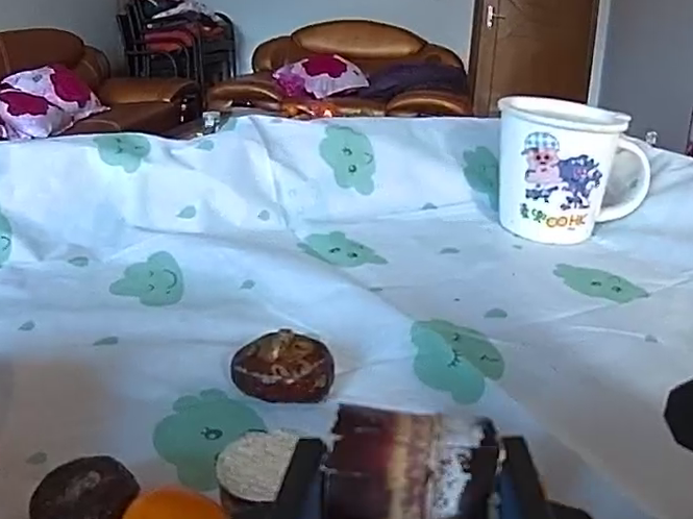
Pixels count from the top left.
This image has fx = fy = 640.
If the dark round fruit near 82,512 were pushed straight away from the dark dried fruit near 283,366, which way would it move from the camera's view, left or right? -> Left.
Poking the white cartoon mug so it drifts away from the dark layered cake-like cylinder near 409,488: right or left side, as the camera sees it? -> Left.
Switching this landscape shot to portrait by rotating it 90 degrees to the right, is the dark layered cake-like cylinder near 409,488 below or above the dark dried fruit near 283,366? -> Below.
If this photo were flipped left-to-right, would the white cartoon mug be to the left or right of the dark round fruit near 82,512? -> Left.
When a scanner sweeps this picture from top to bottom, does it reach the white cartoon mug earlier than the dark layered cake-like cylinder near 409,488? -> Yes.
